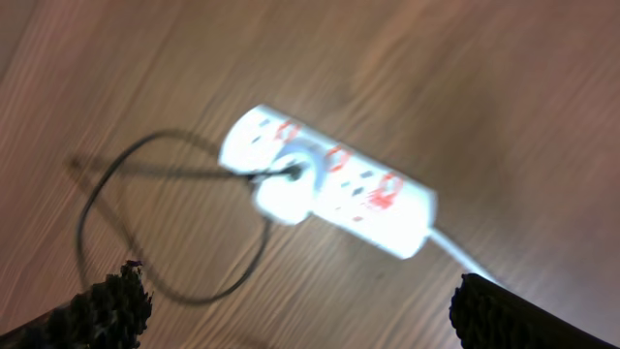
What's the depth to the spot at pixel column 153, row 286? ~35.9 centimeters
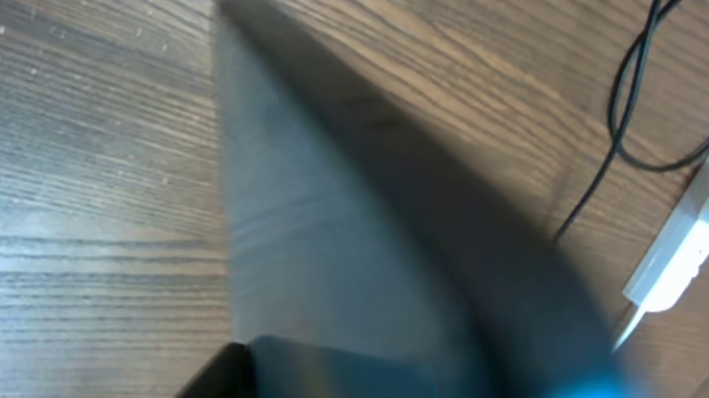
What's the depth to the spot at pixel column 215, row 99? ~25.8 centimeters
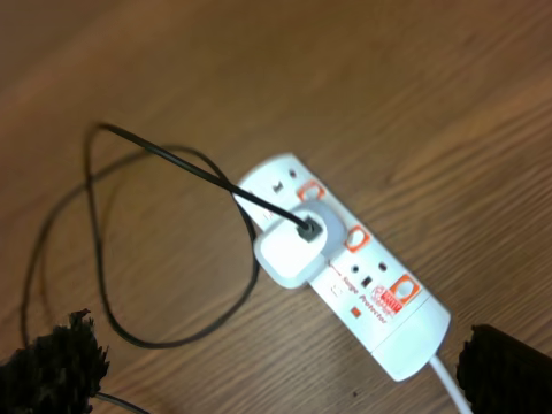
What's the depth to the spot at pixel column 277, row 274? ~27.9 centimeters
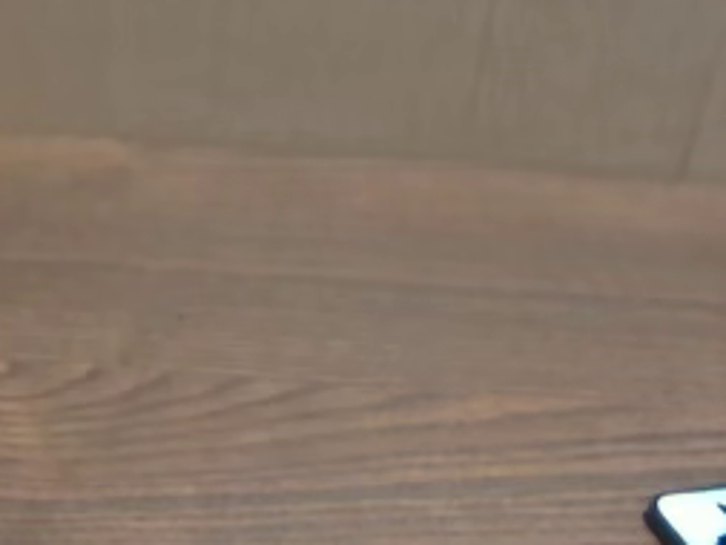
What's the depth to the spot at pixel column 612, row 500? ~37.5 centimeters
